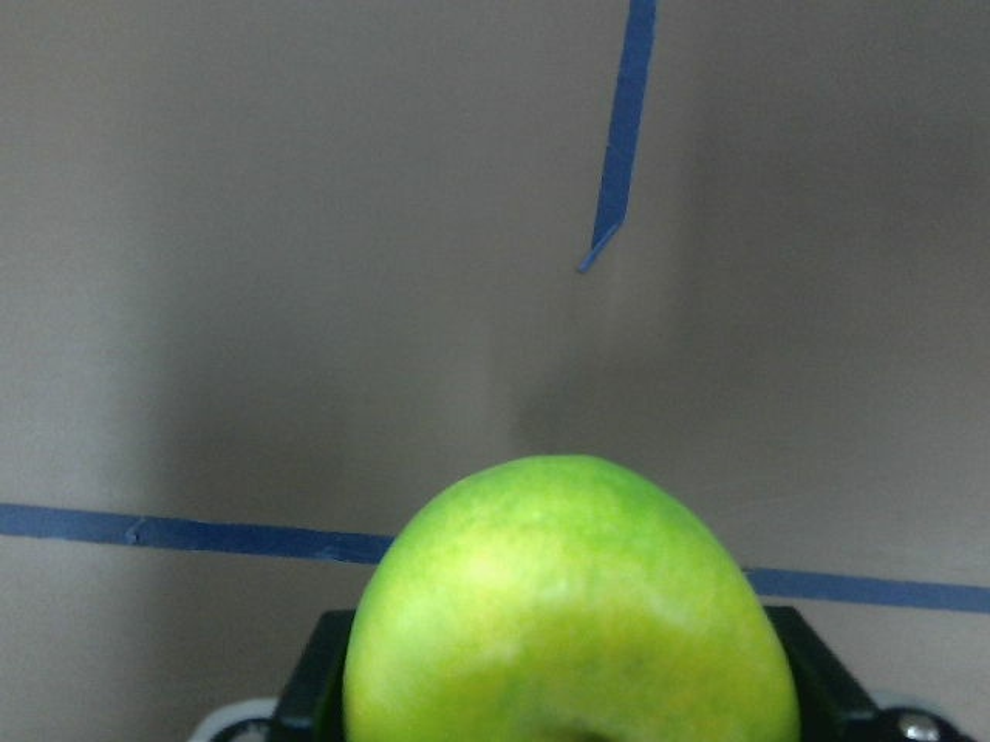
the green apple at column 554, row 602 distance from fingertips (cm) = 4.5
